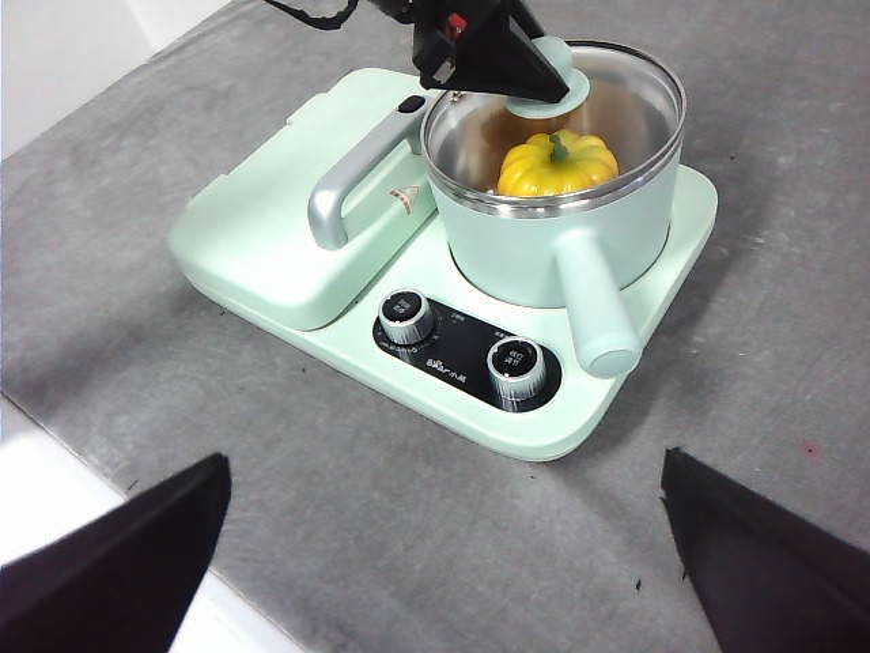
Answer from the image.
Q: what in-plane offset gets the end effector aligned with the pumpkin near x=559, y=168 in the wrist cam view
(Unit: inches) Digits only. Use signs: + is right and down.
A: (2.9, -0.9)
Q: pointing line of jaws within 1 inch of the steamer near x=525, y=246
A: No.
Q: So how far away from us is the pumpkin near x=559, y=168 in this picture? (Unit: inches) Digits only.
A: 15.6
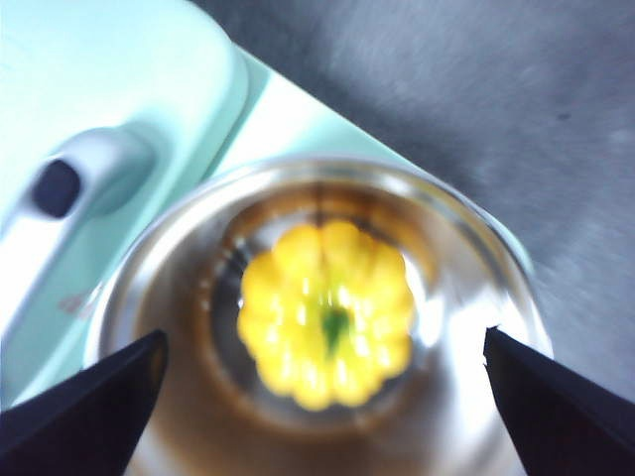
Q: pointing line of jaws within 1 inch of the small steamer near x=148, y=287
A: No.
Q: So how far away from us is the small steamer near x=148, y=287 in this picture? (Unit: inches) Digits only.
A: 6.2
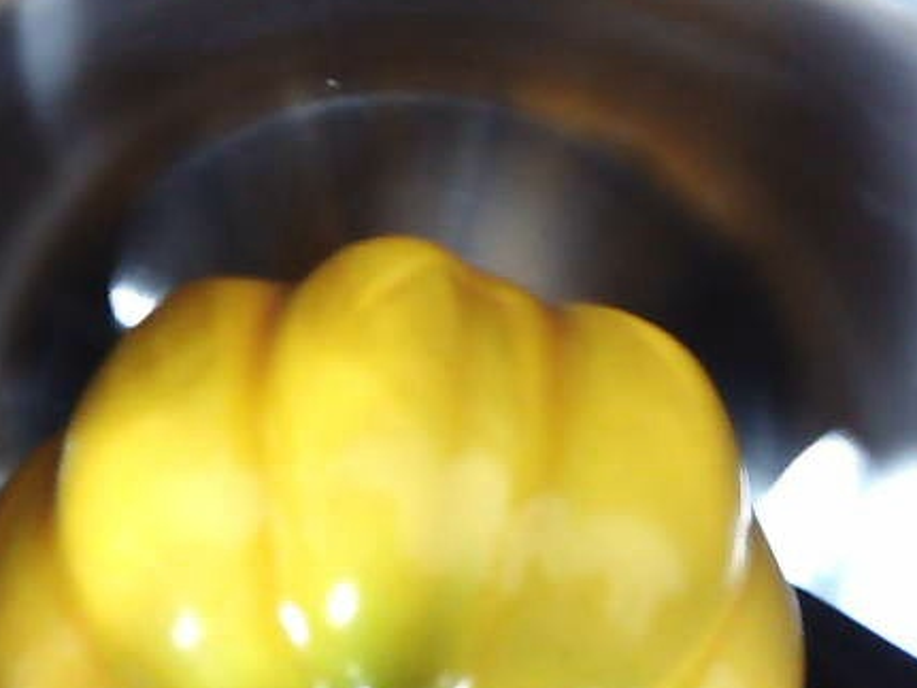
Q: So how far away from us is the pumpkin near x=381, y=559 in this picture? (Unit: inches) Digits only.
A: 2.7
